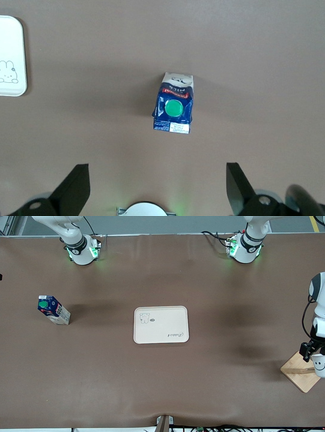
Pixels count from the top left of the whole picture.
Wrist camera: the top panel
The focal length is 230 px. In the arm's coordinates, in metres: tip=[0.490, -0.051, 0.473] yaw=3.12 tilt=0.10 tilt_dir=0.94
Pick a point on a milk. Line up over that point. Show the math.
Milk: at (173, 108)
Spot straight below the gripper: (177, 69)
Offset right in the picture ≈ -0.002 m
Offset up in the picture ≈ -0.045 m
Picture right, in the arm's axes = (cos(yaw), sin(yaw)) = (cos(3.12), sin(3.12)) = (-1.000, 0.022)
Picture up, in the arm's axes = (-sin(yaw), cos(yaw)) = (-0.022, -1.000)
Move = offset right × picture right + offset up × picture up = -0.002 × (-1.000, 0.022) + (-0.045) × (-0.022, -1.000) = (0.003, 0.045) m
Goal = tip + move = (0.490, -0.051) + (0.003, 0.045) = (0.493, -0.006) m
Length of the move = √(0.003² + 0.045²) = 0.045 m
Lined up before moving (within 0.02 m)? 0.045 ≥ 0.02, so no
